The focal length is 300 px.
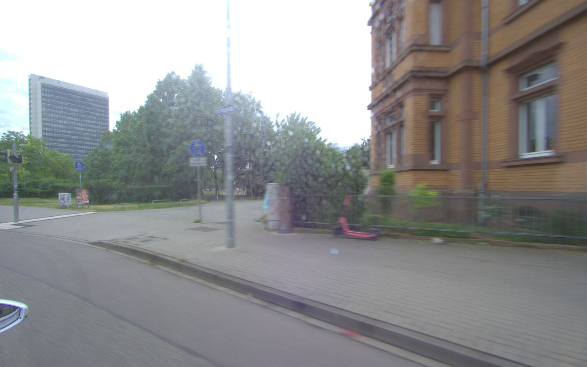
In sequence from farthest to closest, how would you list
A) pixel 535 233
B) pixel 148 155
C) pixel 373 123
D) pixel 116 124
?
pixel 116 124
pixel 148 155
pixel 373 123
pixel 535 233

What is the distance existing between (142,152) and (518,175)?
29.9 m

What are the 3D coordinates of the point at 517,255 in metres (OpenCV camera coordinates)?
(4.25, 1.21, 5.71)

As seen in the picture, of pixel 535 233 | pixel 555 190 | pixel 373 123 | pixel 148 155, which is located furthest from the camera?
pixel 148 155

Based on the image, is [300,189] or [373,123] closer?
[300,189]

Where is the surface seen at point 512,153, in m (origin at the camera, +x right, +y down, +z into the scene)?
(5.83, -0.90, 7.98)

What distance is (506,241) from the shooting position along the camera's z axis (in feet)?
21.2

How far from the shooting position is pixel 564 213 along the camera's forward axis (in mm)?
5891

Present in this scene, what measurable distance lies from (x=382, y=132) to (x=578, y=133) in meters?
6.60

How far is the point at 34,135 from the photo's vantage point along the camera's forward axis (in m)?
61.3

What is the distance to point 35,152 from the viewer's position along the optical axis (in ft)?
193

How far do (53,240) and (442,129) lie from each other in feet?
41.2

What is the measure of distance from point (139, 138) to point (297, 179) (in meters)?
35.4

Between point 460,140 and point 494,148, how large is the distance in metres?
0.91

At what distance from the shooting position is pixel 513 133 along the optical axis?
26.3 feet

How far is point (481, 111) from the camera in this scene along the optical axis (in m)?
8.95

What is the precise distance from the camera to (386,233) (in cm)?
751

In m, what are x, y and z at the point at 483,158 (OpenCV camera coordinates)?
(5.66, -0.89, 8.95)

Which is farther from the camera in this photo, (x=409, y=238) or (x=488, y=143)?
(x=488, y=143)

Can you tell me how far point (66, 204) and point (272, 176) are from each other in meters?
16.9

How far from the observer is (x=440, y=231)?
688cm

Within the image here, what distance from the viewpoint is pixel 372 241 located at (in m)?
7.03
